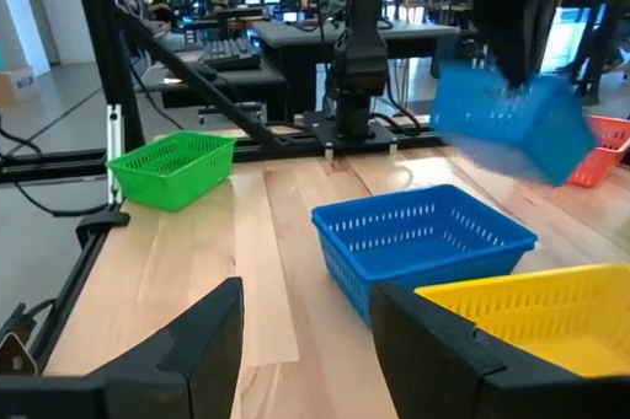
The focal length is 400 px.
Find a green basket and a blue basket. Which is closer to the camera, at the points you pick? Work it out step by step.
Green basket: pixel (180, 178), depth ≈ 49.2 cm
Blue basket: pixel (521, 130), depth ≈ 30.6 cm
Comparison: 30.6 < 49.2
Answer: blue basket
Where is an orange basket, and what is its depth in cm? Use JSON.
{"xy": [617, 130], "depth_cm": 57.9}
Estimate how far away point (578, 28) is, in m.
3.38
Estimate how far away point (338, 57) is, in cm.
59.0
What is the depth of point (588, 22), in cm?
331.6
